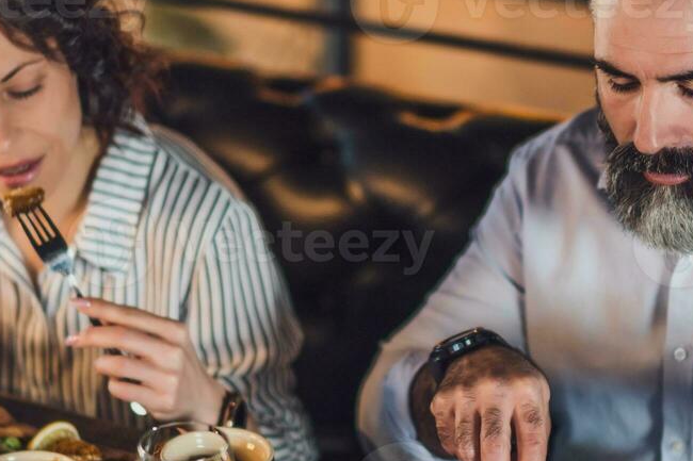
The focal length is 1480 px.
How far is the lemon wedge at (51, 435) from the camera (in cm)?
166.8
